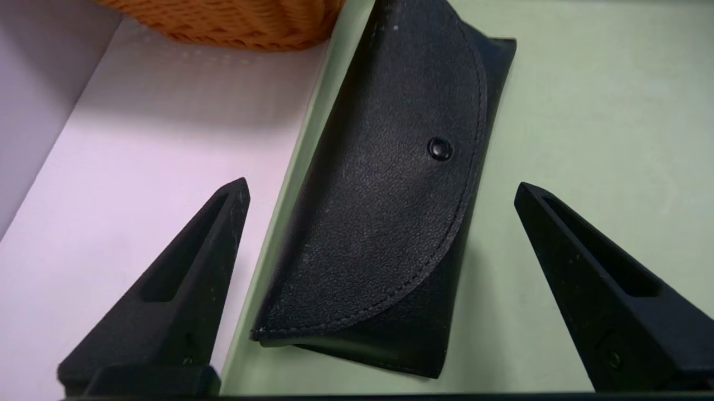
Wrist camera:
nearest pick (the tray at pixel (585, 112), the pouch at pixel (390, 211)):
pouch
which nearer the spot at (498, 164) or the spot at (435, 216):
spot at (435, 216)
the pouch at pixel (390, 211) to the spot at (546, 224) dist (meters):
0.05
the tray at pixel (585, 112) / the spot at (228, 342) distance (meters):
0.20
